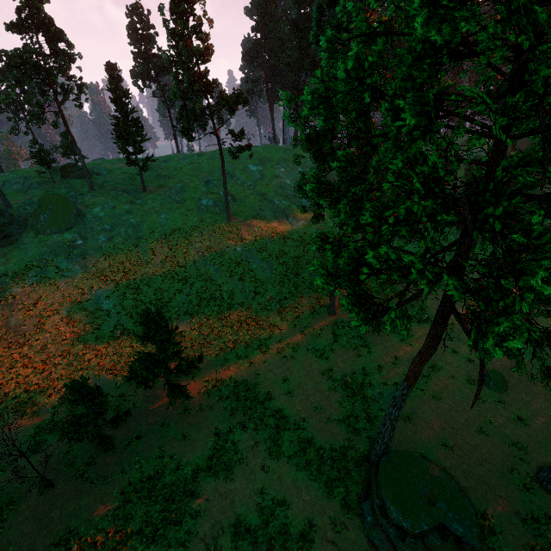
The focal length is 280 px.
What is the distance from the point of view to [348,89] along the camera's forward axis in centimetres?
783

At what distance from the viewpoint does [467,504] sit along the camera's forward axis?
15336 mm

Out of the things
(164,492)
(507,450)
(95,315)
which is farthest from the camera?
(95,315)

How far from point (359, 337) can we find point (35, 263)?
35017 mm

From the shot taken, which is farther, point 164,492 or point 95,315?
point 95,315

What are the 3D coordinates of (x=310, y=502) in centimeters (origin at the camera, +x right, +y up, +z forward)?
(200, -1303, 1582)

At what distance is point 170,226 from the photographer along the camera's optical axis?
38.2 m

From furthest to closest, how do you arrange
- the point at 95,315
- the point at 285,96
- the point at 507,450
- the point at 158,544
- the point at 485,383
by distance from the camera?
1. the point at 95,315
2. the point at 485,383
3. the point at 507,450
4. the point at 158,544
5. the point at 285,96

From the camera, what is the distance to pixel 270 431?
1938cm

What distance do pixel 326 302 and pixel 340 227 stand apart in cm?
932

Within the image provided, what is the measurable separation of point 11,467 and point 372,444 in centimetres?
2244

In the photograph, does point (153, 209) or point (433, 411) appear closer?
point (433, 411)

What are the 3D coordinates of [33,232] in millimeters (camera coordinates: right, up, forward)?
(-29717, 5226, 33781)

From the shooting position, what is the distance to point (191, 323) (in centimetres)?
2816

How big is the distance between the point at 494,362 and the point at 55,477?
3227 cm

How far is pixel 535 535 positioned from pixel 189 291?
30.8m

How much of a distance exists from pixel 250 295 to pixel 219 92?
72.0 ft

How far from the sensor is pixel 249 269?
34.2 m

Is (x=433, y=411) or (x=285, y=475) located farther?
(x=433, y=411)

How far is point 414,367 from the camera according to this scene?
12906 mm

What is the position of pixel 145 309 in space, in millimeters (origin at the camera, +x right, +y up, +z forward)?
(-8061, -2116, 17141)

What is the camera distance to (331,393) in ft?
71.0

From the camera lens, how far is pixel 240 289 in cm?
3183
